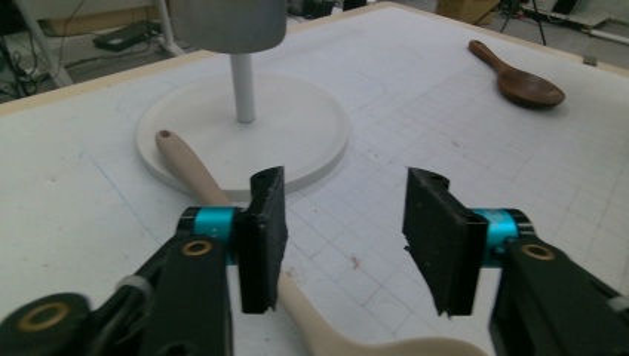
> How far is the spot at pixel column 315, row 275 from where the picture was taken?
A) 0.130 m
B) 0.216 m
B) 0.216 m
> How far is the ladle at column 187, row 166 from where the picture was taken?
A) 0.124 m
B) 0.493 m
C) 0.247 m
C) 0.247 m
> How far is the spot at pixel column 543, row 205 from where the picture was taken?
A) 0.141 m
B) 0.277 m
B) 0.277 m
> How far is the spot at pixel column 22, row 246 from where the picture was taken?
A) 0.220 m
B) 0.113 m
A) 0.220 m
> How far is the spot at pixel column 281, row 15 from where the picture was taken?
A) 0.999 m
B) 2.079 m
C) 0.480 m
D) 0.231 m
D) 0.231 m
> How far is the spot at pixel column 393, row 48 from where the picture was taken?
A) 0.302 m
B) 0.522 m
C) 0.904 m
B) 0.522 m
